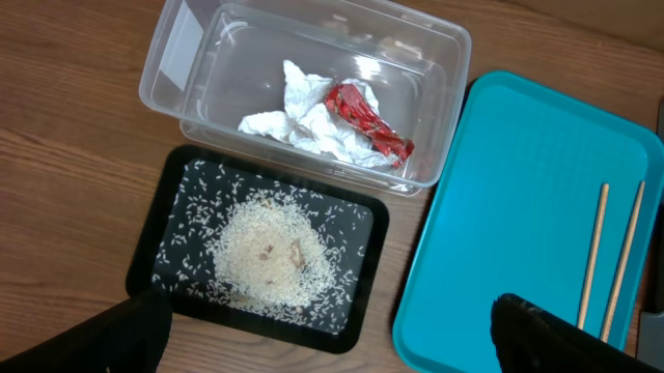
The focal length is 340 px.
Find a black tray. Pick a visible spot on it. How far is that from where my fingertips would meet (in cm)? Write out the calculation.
Where the fingertips would meet: at (329, 306), depth: about 9.5 cm
Black tray: at (312, 337), depth: about 41.8 cm
Ahead = object depth - fingertip depth = 41.8 - 9.5 = 32.3 cm
Right of the fingertips: about -2.4 cm
Down from the fingertips: about 15.2 cm
Straight-line distance = sqrt(ahead^2 + right^2 + down^2) = sqrt(32.3^2 + (-2.4)^2 + 15.2^2) = 35.8 cm
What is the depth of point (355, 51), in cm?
45.4
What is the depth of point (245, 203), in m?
0.424
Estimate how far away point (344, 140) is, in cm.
39.2
